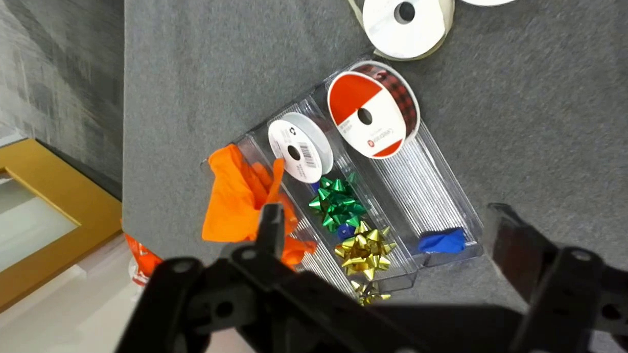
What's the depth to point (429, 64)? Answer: ~377 millimeters
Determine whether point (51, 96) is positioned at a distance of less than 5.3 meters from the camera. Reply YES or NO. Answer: YES
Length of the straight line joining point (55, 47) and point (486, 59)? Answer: ~2342 millimeters
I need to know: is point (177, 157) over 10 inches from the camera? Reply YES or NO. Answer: YES
